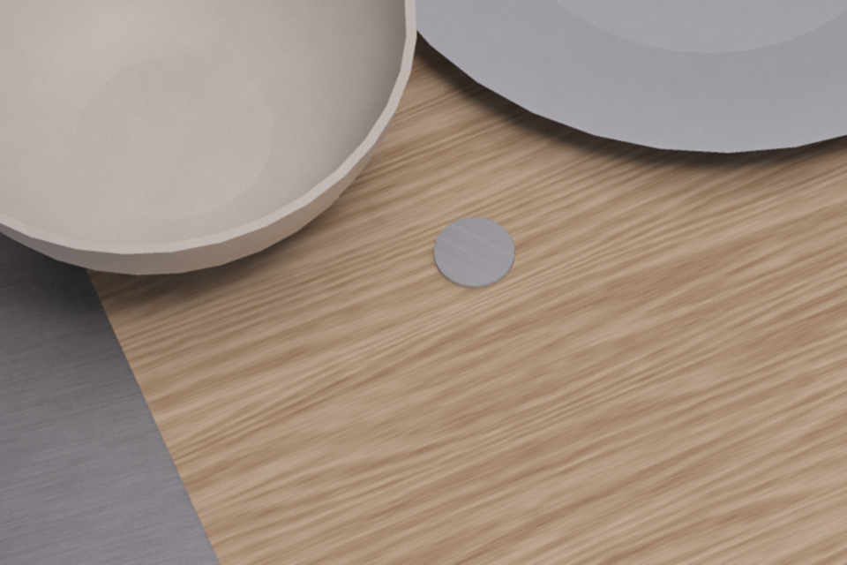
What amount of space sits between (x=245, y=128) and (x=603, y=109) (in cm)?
11.4

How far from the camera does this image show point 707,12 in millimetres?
766

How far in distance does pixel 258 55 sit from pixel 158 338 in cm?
10.5

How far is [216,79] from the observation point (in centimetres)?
75.7

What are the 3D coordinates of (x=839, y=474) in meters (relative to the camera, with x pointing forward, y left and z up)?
(0.685, -0.121, -0.056)

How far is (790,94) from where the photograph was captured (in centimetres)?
73.8

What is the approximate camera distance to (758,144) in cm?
71.8

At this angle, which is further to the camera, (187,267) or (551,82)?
(551,82)

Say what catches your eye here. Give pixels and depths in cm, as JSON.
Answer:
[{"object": "coin", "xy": [474, 252], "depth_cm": 72.3}]

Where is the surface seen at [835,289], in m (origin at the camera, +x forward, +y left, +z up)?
(0.717, -0.125, -0.002)

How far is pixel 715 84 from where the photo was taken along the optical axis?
0.745 metres

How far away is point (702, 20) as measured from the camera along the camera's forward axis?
0.765 m

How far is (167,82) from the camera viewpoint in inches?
29.78

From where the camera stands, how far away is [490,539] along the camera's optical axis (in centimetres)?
67.6

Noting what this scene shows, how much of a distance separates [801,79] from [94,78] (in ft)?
0.739

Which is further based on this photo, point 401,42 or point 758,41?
point 758,41

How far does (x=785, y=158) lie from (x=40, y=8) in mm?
241
